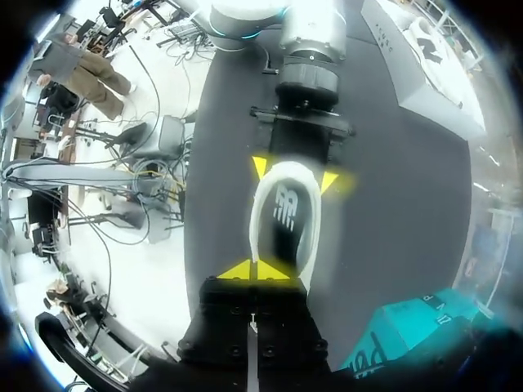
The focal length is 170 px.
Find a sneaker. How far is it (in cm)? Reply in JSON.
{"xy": [286, 214], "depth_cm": 22.3}
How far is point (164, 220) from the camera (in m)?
0.94
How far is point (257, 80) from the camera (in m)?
0.27
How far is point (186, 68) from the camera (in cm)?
113.5
